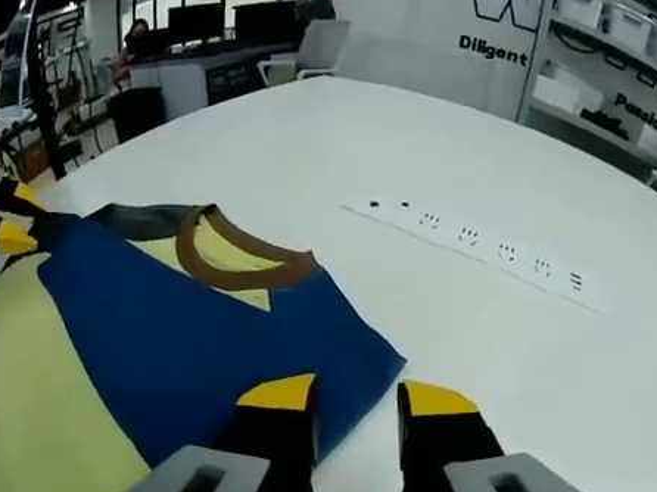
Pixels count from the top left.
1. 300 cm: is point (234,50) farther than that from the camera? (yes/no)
No
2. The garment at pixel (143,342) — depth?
It's roughly 18.0 cm from the lens.
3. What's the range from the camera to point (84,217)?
I'd estimate 27.0 cm.
